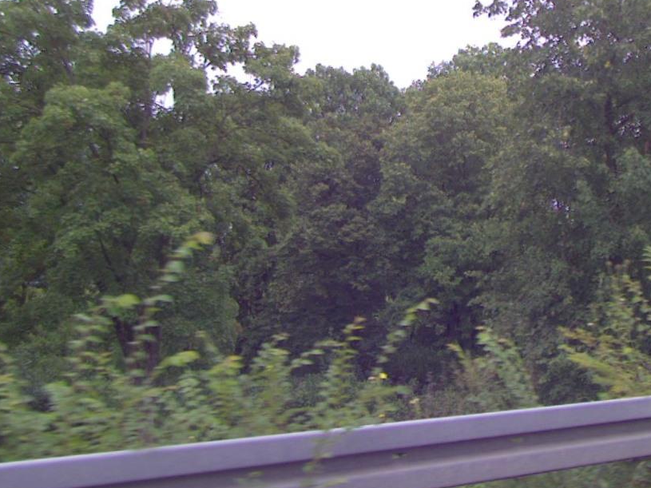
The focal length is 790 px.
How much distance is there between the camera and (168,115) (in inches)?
766

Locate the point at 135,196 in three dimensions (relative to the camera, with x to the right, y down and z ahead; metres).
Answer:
(-4.27, -1.04, 18.25)

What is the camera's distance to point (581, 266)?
11.4 meters

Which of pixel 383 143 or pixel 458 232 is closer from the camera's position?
pixel 458 232

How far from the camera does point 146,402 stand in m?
18.6

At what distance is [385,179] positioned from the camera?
1295 inches

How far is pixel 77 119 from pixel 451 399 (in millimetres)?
12113

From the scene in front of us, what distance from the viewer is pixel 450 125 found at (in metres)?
36.2

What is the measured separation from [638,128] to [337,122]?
101 feet

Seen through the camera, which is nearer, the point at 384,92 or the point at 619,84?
the point at 619,84

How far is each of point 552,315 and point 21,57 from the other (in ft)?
51.6

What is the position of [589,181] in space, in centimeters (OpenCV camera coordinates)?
(401, -91, 1167)

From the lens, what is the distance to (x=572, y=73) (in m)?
10.7

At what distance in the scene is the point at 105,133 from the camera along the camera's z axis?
55.4ft

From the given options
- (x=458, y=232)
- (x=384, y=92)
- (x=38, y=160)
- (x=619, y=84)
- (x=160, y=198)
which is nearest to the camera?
(x=619, y=84)

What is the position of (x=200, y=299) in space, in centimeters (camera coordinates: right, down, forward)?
(-271, 118, 1764)

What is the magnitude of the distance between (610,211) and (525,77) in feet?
10.3

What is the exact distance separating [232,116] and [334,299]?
16.3m

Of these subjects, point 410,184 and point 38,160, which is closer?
point 38,160

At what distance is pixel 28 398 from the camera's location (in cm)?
2552

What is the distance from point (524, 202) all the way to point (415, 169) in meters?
21.3

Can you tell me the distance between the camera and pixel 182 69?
53.9ft

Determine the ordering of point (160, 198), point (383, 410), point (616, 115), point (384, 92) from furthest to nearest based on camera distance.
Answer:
point (384, 92)
point (383, 410)
point (160, 198)
point (616, 115)
